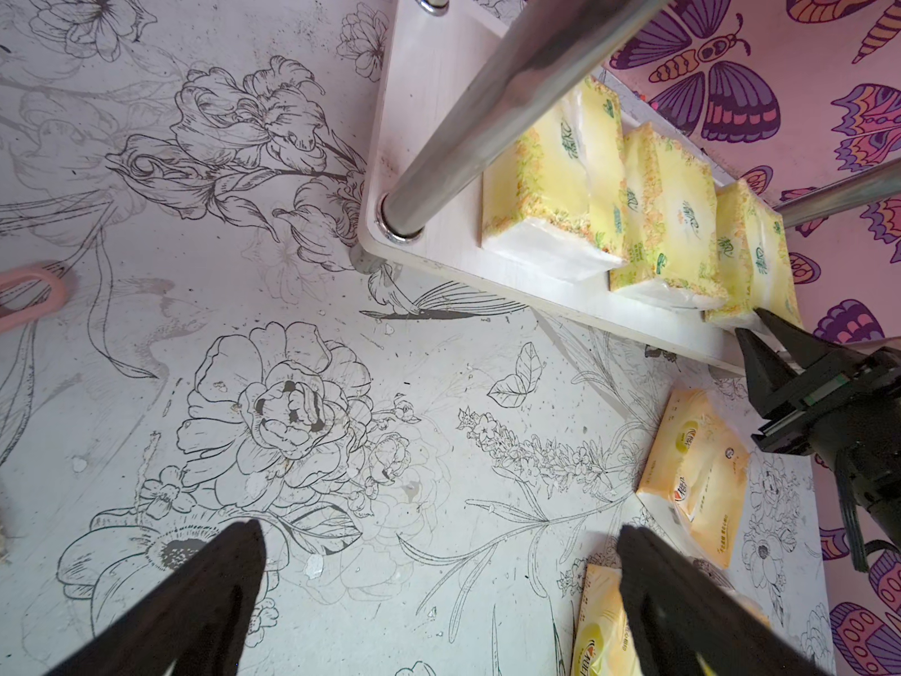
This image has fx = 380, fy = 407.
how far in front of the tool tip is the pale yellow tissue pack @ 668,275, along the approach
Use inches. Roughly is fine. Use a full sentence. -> Along the tool axis, the pale yellow tissue pack @ 668,275 sits beyond the tool tip by 8 inches.
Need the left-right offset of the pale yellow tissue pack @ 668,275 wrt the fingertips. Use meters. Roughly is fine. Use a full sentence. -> The sideways correction needed to align the end effector with the pale yellow tissue pack @ 668,275 is 0.17 meters to the right.
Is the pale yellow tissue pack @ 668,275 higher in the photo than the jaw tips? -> Yes.
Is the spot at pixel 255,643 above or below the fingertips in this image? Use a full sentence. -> In the image, the spot at pixel 255,643 is below the fingertips.
